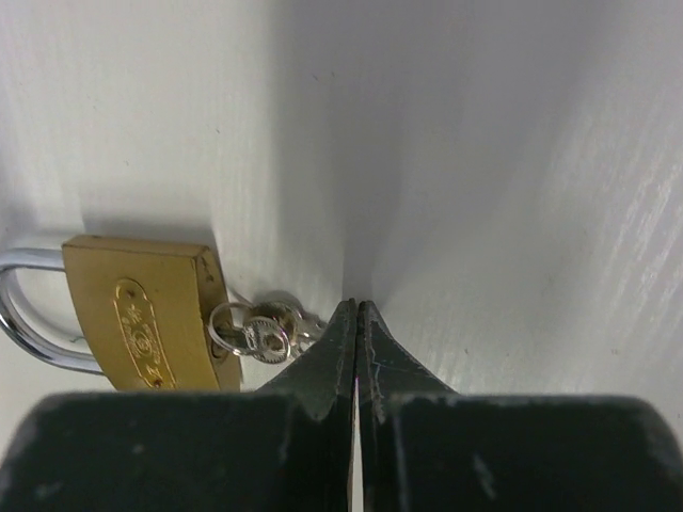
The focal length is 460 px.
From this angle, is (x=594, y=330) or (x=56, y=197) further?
(x=56, y=197)

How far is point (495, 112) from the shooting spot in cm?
11.4

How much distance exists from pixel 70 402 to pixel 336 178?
106 mm

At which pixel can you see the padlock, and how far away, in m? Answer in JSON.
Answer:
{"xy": [151, 316], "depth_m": 0.156}

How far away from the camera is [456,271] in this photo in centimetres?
13.8

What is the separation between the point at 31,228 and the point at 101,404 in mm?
172

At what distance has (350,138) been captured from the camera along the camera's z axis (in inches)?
5.00

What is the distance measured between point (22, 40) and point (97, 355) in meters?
0.105

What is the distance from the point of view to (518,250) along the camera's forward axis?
0.427 ft

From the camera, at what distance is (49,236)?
17.4 centimetres

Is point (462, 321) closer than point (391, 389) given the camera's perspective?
No

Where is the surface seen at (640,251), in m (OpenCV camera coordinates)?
(0.081, -0.001, 0.121)

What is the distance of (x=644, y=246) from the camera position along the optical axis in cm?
12.0

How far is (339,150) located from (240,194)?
0.036 metres

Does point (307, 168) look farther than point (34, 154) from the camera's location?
No

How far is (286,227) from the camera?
0.479 ft

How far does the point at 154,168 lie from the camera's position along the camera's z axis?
14.8 cm

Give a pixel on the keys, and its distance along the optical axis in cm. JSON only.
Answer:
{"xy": [257, 329], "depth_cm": 15.9}

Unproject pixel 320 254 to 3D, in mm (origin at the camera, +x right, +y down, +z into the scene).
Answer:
(-6, -1, 147)
